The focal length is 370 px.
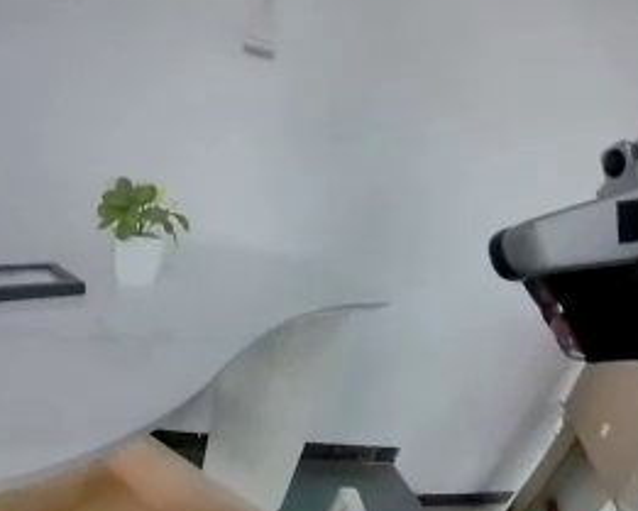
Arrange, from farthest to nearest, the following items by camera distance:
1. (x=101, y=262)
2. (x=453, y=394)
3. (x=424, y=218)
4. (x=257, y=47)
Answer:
1. (x=453, y=394)
2. (x=424, y=218)
3. (x=257, y=47)
4. (x=101, y=262)

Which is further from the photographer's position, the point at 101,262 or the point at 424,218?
the point at 424,218

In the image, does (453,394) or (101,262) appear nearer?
(101,262)

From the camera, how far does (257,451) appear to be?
88.5 cm

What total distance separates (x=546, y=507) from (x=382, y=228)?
1681mm

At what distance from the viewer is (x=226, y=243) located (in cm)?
111.6

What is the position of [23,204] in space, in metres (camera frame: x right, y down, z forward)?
(-0.818, -0.207, 0.888)

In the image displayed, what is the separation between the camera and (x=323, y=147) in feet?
3.84

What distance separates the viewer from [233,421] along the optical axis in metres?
0.90

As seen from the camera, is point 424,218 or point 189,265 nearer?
point 189,265

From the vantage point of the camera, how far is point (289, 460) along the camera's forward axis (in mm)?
952

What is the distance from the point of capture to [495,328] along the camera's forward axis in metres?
1.54

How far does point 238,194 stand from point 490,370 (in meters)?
1.30

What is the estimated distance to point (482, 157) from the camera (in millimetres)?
1364

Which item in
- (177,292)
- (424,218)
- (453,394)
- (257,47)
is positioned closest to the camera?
(177,292)

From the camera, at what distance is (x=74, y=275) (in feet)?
1.48

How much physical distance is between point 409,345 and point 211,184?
91.8cm

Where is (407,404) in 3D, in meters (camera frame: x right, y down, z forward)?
(0.389, 0.600, 1.472)

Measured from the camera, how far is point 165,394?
23.7cm

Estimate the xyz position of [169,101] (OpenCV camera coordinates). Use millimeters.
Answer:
(-387, -446, 1001)

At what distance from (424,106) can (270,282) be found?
882 millimetres

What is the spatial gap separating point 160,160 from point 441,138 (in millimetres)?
887

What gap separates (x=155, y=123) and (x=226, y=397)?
78.9 cm
